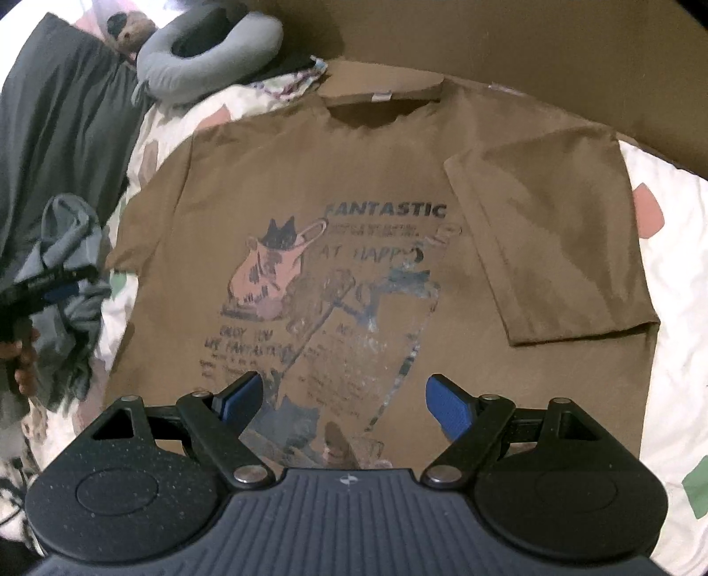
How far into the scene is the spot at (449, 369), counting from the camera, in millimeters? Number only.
225

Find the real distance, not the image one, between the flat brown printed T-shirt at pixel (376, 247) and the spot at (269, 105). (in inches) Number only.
13.4

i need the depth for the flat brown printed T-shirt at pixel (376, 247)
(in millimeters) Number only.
282

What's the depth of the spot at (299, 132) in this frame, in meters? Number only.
0.378

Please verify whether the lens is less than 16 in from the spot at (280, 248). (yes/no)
Yes

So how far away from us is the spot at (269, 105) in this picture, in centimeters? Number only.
43.9

